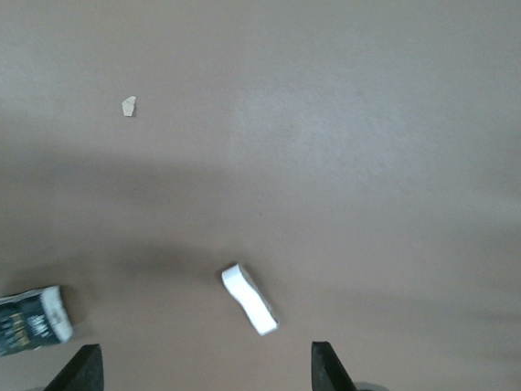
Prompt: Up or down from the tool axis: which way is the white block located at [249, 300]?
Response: Down

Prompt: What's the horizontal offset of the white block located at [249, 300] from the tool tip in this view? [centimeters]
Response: Right by 3.0 cm

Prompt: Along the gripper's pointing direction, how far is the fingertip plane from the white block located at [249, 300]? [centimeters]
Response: ~16.1 cm

